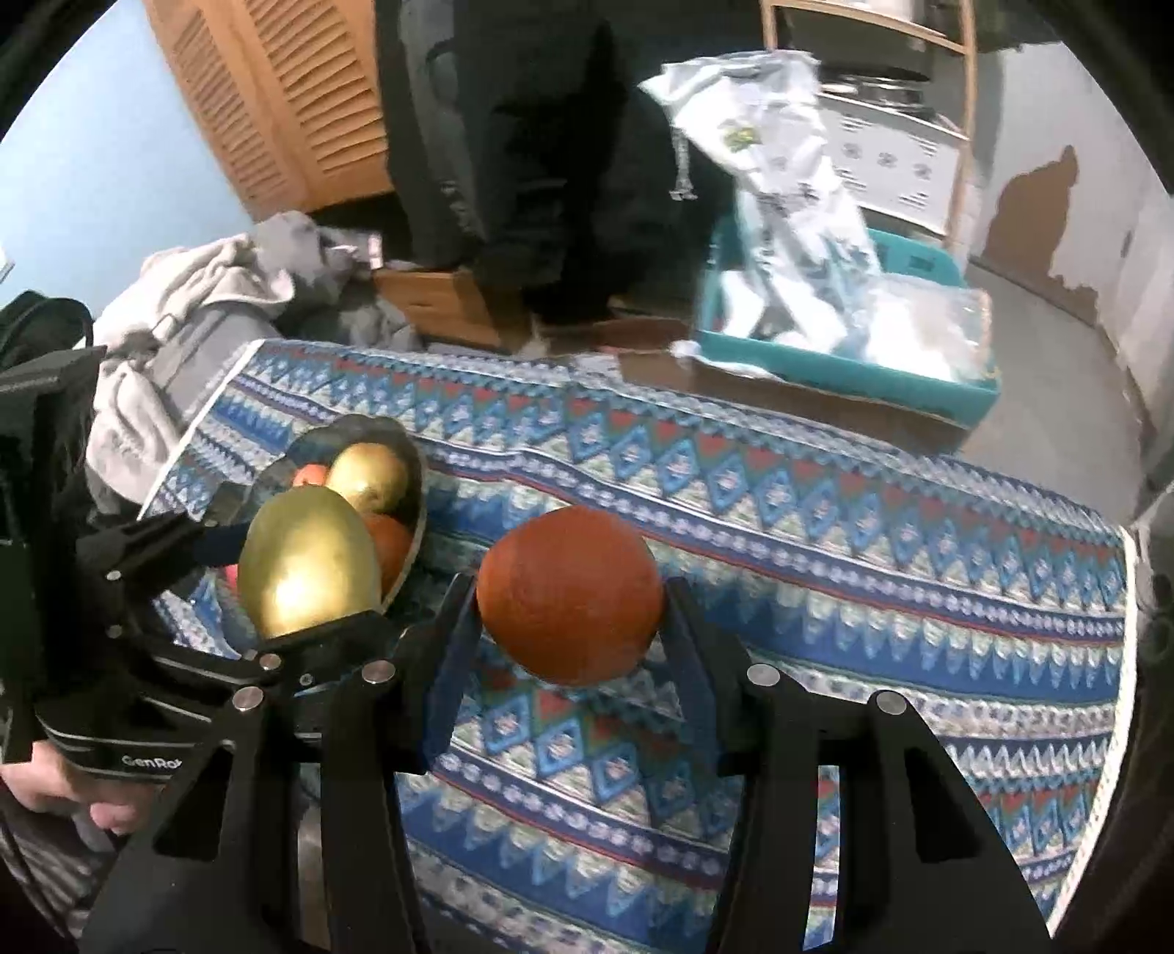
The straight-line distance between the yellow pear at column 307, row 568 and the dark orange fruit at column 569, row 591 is 9.9 cm.
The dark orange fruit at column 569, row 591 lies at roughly 9.8 cm from the camera.
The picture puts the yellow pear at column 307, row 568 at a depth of 13.7 cm.
